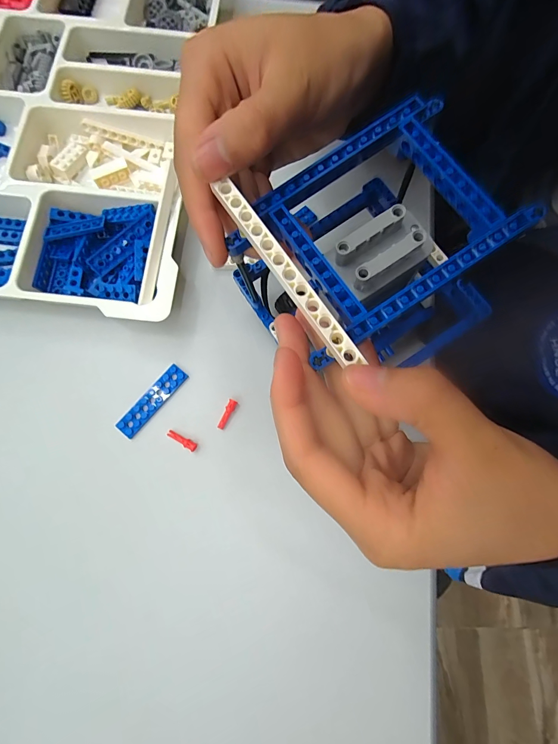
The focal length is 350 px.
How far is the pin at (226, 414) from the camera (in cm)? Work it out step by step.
Opposite edges: (235, 400), (218, 429)
Physical size ≈ 2.6 cm
Apparent size = √((235 − 218)² + (429 − 400)²) = 34 px
Depth = focal length × physical size / apparent size = 350 × 2.6 / 34 = 26.8 cm
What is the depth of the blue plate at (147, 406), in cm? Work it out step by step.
Opposite edges: (181, 369), (122, 433)
Physical size ≈ 6.8 cm
Apparent size = √((181 − 122)² + (433 − 369)²) = 87 px
Depth = focal length × physical size / apparent size = 350 × 6.8 / 87 = 27.4 cm
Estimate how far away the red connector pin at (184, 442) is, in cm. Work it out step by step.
Opposite edges: (167, 432), (196, 449)
Physical size ≈ 2.5 cm
Apparent size = √((196 − 167)² + (449 − 432)²) = 34 px
Depth = focal length × physical size / apparent size = 350 × 2.5 / 34 = 25.7 cm
